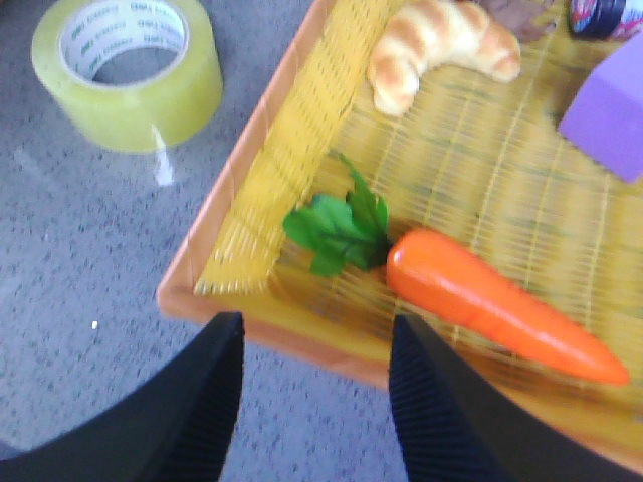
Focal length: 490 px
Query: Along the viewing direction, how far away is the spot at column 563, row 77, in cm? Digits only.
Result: 35.8
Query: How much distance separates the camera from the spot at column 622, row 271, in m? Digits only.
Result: 0.299
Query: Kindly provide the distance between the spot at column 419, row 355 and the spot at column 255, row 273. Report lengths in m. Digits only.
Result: 0.178
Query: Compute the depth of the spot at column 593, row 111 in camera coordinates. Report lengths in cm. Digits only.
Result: 30.6
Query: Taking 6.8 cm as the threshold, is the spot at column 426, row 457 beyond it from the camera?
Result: yes
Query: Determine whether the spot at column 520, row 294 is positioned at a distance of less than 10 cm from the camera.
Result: no
